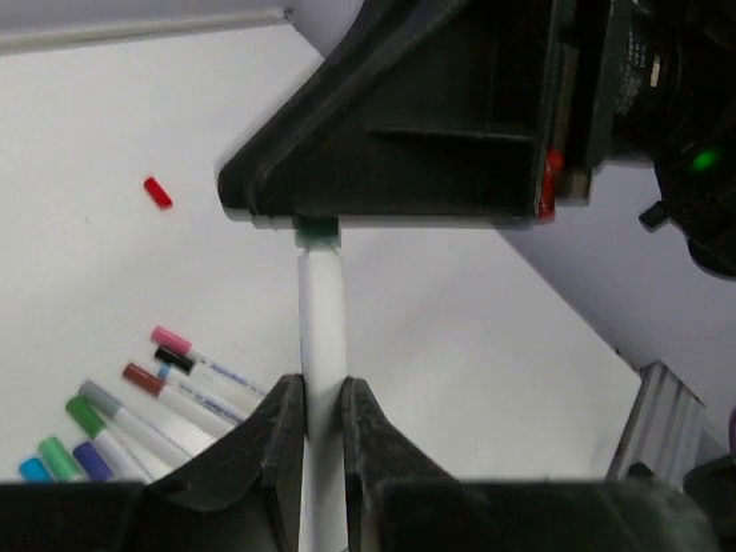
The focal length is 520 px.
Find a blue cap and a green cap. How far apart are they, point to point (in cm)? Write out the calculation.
Blue cap: pixel (35, 467), depth ≈ 31.4 cm
Green cap: pixel (79, 407), depth ≈ 34.3 cm
Offset across the image ≈ 3.5 cm
Depth offset = 34.3 - 31.4 = 2.9 cm
Straight-line distance = √(offset across the image² + depth offset²) = √(3.5² + 2.9²) = 4.5 cm
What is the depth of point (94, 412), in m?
0.34
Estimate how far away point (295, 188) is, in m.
0.12
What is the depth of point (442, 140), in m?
0.14
